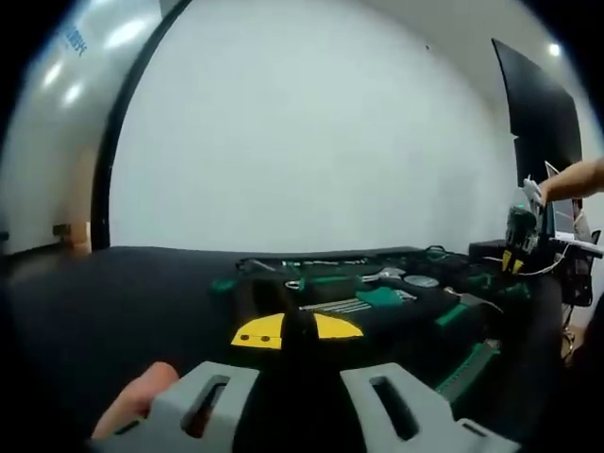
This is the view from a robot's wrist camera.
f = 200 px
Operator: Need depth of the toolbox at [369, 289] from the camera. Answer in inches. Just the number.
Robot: 9.0
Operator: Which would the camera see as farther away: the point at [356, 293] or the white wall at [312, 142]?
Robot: white wall at [312, 142]
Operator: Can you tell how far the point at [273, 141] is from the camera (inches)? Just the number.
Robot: 24.0
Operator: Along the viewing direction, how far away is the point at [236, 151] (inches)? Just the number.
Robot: 22.6
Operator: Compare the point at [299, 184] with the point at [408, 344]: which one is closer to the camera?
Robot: point at [408, 344]
